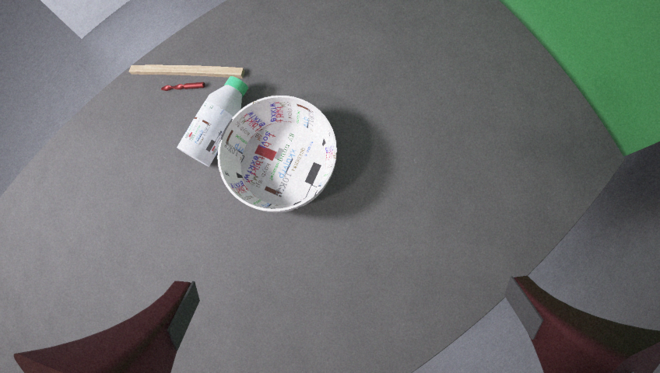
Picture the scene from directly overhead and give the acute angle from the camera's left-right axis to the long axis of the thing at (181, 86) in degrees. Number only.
2
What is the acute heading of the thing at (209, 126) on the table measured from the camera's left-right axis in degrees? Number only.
63
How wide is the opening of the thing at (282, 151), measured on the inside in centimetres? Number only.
13.2
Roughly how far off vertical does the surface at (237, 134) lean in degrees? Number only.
13
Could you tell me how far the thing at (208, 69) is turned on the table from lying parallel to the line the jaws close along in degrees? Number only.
9
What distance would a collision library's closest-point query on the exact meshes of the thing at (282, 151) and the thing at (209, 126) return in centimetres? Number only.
1.1
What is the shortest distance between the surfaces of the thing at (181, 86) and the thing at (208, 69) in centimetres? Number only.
1.3
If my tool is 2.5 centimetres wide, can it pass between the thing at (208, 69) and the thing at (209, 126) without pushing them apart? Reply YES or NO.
NO.
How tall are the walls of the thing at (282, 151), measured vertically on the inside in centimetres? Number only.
5.0
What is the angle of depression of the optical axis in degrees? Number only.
79
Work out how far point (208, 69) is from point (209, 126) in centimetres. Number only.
11.7
